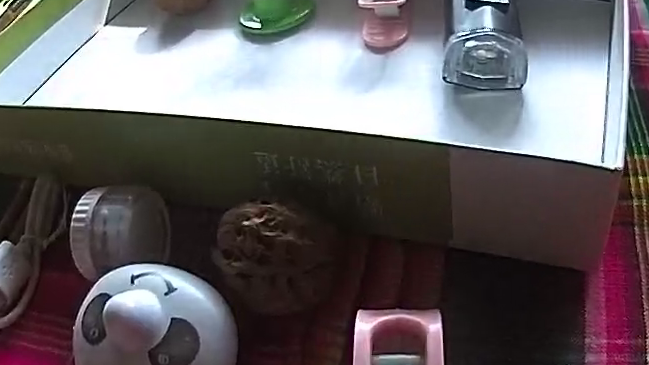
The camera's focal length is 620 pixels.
- Viewed from the camera, which direction does the walnut at <276, 259> move if it trades places with the white round lid at <116, 229>: right or left?
= left
- A sideways reach starts at the walnut at <276, 259> and ends at the white panda gadget at <156, 349>. Which image direction is that, left or right?
= left
- With sorted(objs, key=lambda o: o.x), would the white round lid at <116, 229> appear after or before a detection at the image's centre column?
= before
